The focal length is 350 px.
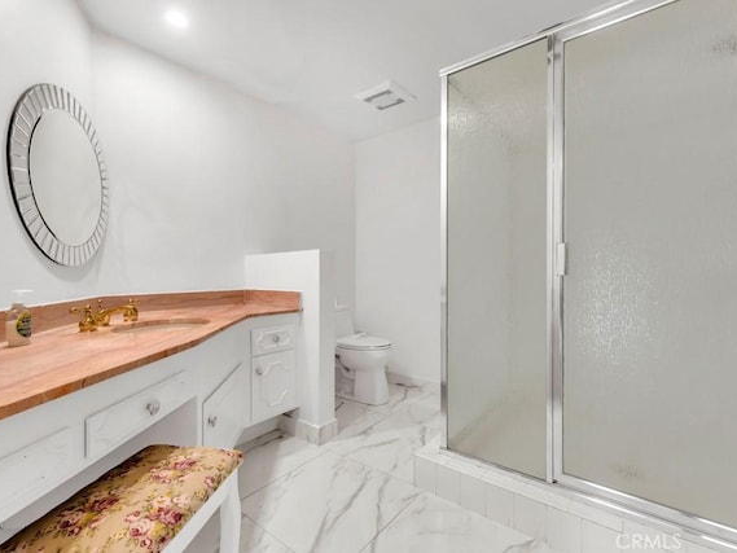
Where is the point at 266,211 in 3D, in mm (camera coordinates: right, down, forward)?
(-750, -477, 2630)

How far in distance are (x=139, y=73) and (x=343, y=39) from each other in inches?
45.5

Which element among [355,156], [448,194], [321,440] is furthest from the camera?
[355,156]

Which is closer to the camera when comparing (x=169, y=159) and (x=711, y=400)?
(x=711, y=400)

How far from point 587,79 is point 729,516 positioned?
1.52 meters

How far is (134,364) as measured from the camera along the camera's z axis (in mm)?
905

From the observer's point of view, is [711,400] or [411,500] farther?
[411,500]

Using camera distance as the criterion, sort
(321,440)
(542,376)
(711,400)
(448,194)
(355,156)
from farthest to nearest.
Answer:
1. (355,156)
2. (321,440)
3. (448,194)
4. (542,376)
5. (711,400)

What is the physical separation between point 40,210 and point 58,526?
3.94ft

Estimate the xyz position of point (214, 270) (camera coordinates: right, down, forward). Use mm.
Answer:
(-996, -42, 2327)

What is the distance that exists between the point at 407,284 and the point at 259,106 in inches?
70.7

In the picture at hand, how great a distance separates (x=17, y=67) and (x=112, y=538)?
159cm

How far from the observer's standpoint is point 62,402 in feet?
2.48

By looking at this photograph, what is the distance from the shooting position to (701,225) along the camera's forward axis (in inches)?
43.4

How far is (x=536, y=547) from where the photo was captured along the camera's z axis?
1.26 metres

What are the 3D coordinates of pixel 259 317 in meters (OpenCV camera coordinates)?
(-0.58, 0.22, 1.92)

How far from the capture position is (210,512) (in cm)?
95

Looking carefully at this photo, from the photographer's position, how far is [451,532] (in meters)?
1.35

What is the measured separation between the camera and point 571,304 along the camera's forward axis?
4.38ft

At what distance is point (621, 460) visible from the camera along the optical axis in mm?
1241

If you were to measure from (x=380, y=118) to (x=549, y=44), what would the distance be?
1.72 metres

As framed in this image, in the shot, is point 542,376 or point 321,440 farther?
point 321,440

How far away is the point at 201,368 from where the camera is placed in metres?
1.36
